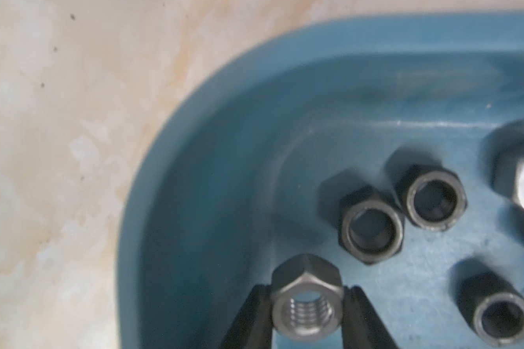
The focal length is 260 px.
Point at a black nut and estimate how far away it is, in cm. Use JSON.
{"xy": [372, 223], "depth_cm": 10.2}
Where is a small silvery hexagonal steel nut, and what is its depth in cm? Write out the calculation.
Position in the image: (307, 282)
Opposite edges: (270, 297), (342, 297)
Apparent size = 342 - 270 = 72 px
Real size ≈ 2.3 cm
Distance from the camera = focal length × real size / apparent size = 260 × 2.3 / 72 = 8.3 cm
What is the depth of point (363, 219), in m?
0.102
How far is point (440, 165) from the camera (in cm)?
10.0
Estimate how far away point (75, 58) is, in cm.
11.4
